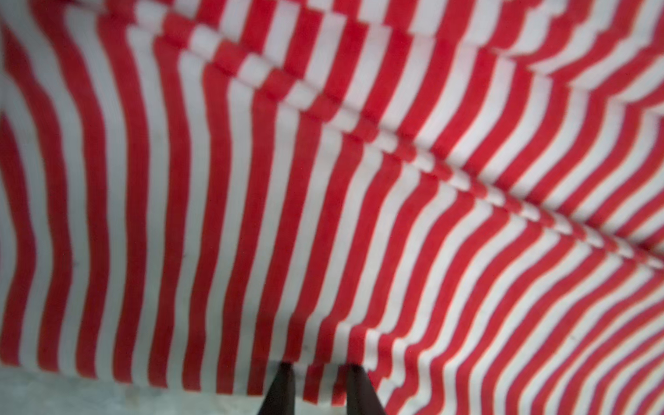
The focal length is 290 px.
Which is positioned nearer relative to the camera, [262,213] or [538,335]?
[262,213]

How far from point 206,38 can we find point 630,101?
97 millimetres

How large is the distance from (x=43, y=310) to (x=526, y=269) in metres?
0.141

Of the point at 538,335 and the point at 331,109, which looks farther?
the point at 538,335

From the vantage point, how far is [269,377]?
92 millimetres

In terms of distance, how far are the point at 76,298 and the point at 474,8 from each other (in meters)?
0.121

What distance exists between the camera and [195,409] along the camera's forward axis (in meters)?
0.101

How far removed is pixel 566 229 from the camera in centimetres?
8.5

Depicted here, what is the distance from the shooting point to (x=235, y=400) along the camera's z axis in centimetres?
10.1

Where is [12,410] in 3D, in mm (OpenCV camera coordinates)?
(-111, 66, 97)

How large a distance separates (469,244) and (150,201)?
8.8cm

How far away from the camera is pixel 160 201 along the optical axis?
7.4 centimetres

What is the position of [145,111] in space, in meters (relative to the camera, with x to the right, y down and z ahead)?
(-0.043, -0.021, 0.065)

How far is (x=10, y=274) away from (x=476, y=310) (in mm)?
135

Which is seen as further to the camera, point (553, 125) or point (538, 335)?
point (538, 335)

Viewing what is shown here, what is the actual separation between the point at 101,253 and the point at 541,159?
0.119m

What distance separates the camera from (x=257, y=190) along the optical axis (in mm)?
75

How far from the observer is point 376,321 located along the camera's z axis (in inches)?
3.54

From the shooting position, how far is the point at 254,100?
6.6cm

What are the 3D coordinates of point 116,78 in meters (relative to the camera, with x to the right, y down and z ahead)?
(-0.047, -0.027, 0.062)

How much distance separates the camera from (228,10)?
60 mm
